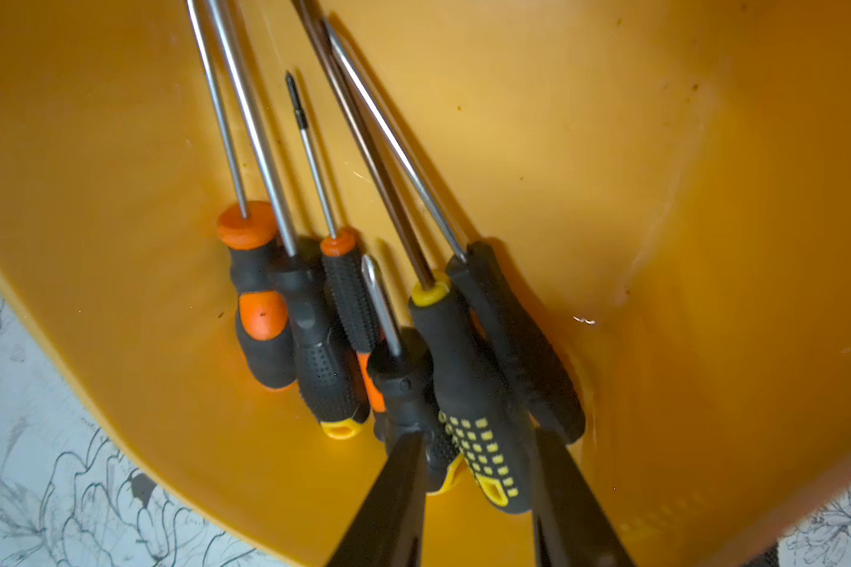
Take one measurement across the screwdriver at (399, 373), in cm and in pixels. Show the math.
Actual span ~ 8.9 cm
Opposite edges: (363, 255), (436, 494)
Span in pixels = sqrt((436 - 363)**2 + (494 - 255)**2) = 250 px
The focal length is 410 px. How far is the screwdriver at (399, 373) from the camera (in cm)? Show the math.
Depth = focal length * actual span / span in pixels = 410 * 8.9 / 250 = 14.6 cm
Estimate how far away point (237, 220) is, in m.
0.135
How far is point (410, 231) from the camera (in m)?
0.130
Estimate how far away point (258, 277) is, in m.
0.138
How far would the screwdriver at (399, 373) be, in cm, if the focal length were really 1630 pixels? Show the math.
Depth = focal length * actual span / span in pixels = 1630 * 8.9 / 250 = 58.0 cm
